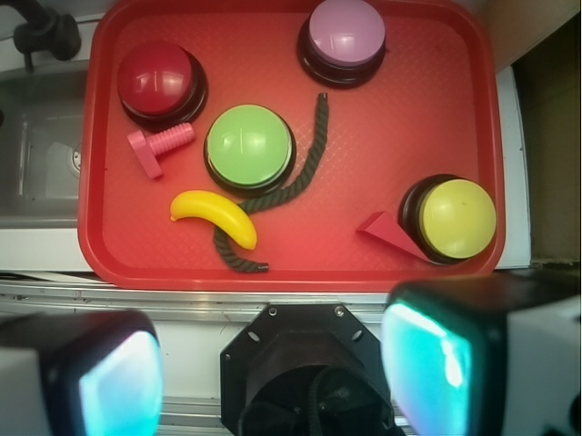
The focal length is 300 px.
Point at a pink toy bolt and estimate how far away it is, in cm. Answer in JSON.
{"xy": [159, 146], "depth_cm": 26.7}
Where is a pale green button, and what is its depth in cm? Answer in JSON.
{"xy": [248, 146], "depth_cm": 25.6}
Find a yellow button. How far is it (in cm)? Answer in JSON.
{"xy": [457, 219], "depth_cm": 25.3}
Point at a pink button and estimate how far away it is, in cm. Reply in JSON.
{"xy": [345, 37], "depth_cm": 26.1}
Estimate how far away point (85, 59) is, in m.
0.297
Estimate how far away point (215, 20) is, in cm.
29.4
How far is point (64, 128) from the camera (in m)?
0.313
